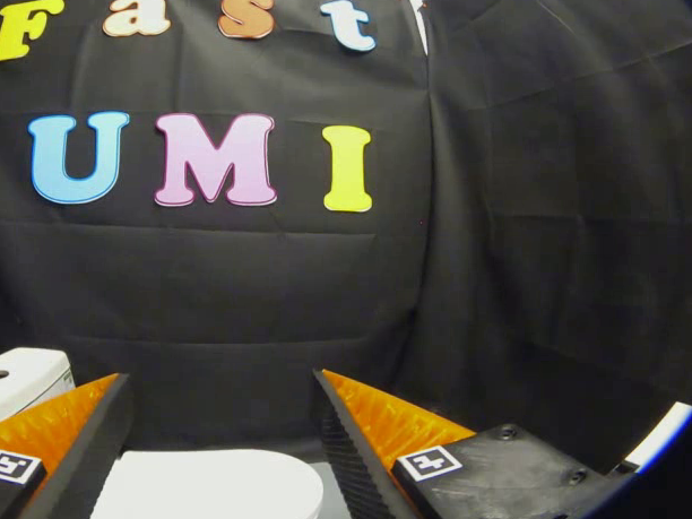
I'd like the distance from the camera to the spot at pixel <347, 7>. Report lengths in m. Tell me briefly.
I'd estimate 1.185m.
How far from the camera would you say the spot at pixel <2, 417> is in m? Tell me briefly.
Around 0.273m.
Estimate the distance from the camera to the spot at pixel <178, 129>. Report lengths in m. Tell me briefly.
The depth is 0.895m.
Determine the distance from the spot at pixel <492, 305> to the spot at pixel <147, 259>. Report lengths in m. Tell me briefly.
Close to 0.962m.
How far from the camera would you say the spot at pixel <147, 259> is in m? Tell me briefly.
I'd estimate 0.855m.
Tell me how far into the scene the spot at pixel <103, 95> sits, measured from the camera. Report lengths in m. Tell me briefly.
It's 0.807m away.
Which is farther out, the spot at pixel <492, 305> or the spot at pixel <157, 342>? Tell me briefly.
It's the spot at pixel <492, 305>.
